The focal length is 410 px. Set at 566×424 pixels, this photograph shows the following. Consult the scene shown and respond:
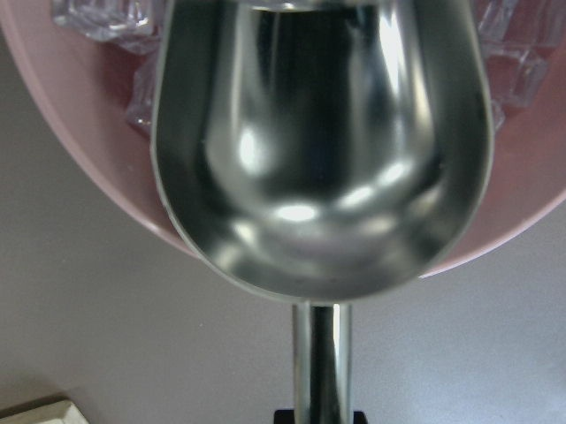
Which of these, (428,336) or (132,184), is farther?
(428,336)

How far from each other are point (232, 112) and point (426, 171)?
66mm

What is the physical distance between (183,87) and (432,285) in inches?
8.53

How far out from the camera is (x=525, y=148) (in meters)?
0.162

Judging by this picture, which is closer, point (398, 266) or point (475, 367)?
point (398, 266)

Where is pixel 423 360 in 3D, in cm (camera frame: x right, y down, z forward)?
(10.3, 11.1, 30.3)

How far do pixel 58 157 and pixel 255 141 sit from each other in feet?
0.455

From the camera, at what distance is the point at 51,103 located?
0.128 metres

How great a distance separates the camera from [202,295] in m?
0.261

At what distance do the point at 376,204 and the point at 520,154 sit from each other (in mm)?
74

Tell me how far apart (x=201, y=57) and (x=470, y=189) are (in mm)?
93

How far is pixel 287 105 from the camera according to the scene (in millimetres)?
133

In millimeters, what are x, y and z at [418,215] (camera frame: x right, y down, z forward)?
(43, 1, 130)

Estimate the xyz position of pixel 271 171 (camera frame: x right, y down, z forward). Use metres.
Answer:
(-0.004, -0.013, 0.134)

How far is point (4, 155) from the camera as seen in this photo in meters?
0.214

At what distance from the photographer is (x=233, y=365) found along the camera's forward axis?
0.287m

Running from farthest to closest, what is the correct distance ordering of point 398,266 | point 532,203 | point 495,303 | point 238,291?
point 495,303 → point 238,291 → point 532,203 → point 398,266

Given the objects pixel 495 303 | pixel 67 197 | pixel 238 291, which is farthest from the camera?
pixel 495 303

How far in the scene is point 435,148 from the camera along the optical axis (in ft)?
0.430

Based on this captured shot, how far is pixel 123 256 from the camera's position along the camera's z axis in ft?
0.803

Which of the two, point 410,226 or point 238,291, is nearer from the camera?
point 410,226

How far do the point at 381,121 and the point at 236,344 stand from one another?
0.201 m

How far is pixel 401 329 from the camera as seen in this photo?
289 millimetres
